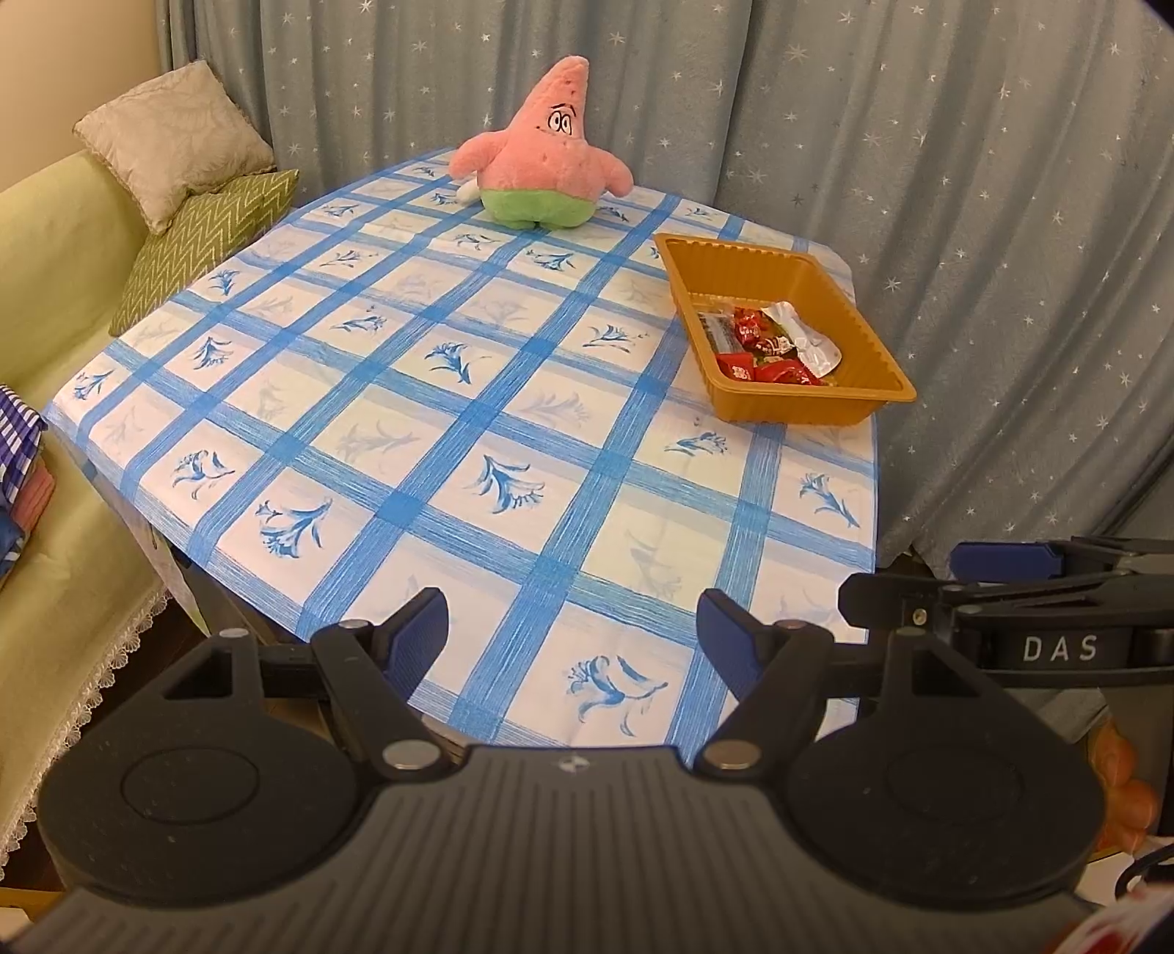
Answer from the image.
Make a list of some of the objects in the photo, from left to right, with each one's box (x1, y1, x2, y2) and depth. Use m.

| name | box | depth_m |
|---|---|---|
| blue checkered cloth | [47, 153, 875, 757] | 0.463 |
| green patterned pillow | [109, 170, 299, 337] | 0.905 |
| pink starfish plush toy | [450, 56, 633, 229] | 0.615 |
| orange plastic basket | [655, 233, 916, 426] | 0.609 |
| red snack packet | [715, 352, 755, 381] | 0.496 |
| red snack packet | [734, 316, 763, 349] | 0.549 |
| red snack packet | [754, 358, 824, 385] | 0.487 |
| white plastic packet | [763, 301, 842, 378] | 0.536 |

